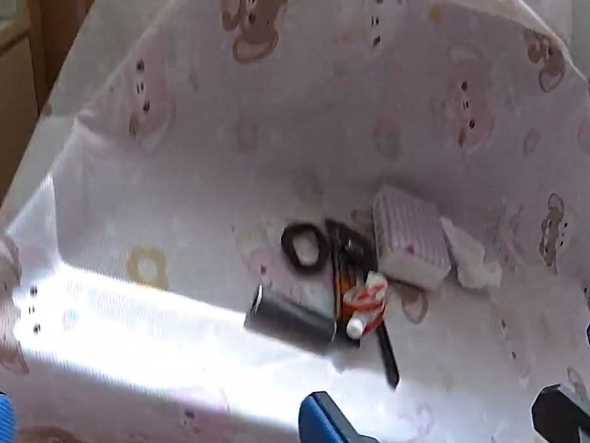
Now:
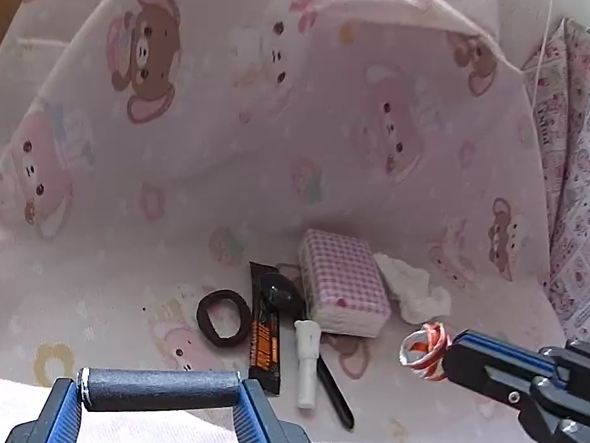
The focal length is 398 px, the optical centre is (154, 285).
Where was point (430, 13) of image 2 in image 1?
[510, 9]
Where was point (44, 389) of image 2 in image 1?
[136, 286]
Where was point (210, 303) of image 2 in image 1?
[294, 232]
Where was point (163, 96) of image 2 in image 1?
[267, 41]
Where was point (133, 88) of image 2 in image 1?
[240, 30]
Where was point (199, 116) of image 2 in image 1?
[298, 63]
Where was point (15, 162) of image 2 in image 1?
[127, 78]
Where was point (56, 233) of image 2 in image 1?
[156, 149]
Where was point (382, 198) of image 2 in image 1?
[452, 168]
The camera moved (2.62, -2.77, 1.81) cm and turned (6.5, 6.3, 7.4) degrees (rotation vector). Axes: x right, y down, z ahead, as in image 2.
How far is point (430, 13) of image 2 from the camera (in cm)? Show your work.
Same point in image 1: (510, 9)
Lens distortion: too large to triangulate
Estimated depth ≈ 16.3 cm
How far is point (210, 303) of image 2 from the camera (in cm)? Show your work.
Same point in image 1: (294, 232)
Lens distortion: too large to triangulate
Estimated depth ≈ 24.7 cm
